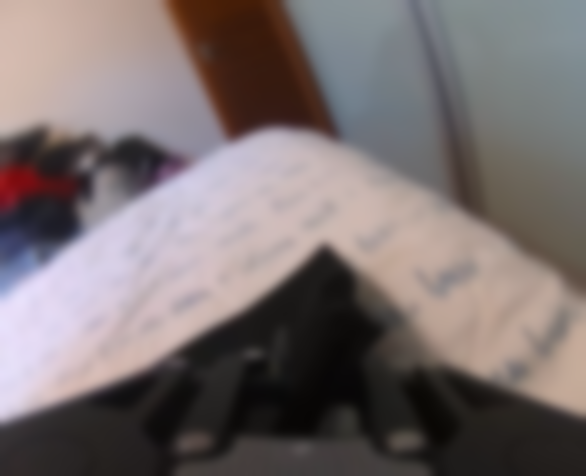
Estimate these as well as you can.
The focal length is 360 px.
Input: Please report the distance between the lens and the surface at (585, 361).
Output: About 0.3 ft.
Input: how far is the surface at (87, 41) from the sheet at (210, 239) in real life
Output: About 8.1 ft.
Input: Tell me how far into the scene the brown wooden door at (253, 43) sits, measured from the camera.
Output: About 7.3 ft.
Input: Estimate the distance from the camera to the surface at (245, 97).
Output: About 7.7 ft.
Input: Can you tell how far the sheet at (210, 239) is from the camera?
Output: About 1.1 ft.
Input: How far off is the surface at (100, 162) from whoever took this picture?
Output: About 6.5 ft.
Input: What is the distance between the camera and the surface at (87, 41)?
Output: About 6.2 ft.
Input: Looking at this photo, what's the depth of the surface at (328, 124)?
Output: About 4.7 ft.
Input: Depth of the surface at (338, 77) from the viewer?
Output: About 3.8 ft.
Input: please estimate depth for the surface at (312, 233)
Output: About 0.9 ft.
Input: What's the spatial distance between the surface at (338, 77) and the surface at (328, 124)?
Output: About 0.9 ft.
